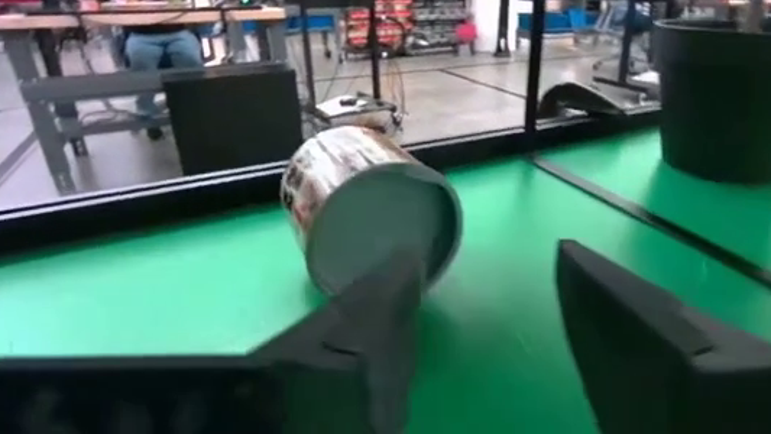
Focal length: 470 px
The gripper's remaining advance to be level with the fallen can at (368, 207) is 2.7 in.
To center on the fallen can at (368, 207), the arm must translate left.
